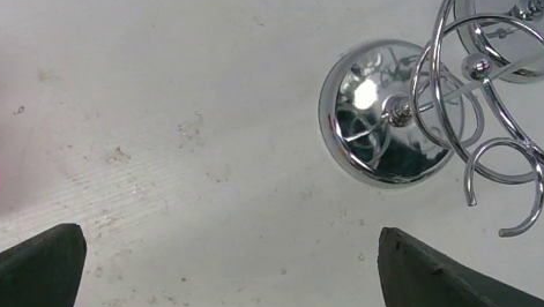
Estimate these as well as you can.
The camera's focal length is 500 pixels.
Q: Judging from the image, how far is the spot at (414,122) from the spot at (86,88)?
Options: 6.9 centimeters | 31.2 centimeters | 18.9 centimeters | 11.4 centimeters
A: 31.2 centimeters
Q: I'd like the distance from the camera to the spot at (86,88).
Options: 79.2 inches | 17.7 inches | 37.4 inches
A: 17.7 inches
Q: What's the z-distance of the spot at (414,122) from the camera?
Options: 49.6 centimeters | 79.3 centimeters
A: 49.6 centimeters
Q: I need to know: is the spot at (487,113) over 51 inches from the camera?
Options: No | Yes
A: No
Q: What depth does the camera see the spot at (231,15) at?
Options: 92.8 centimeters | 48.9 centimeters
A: 48.9 centimeters
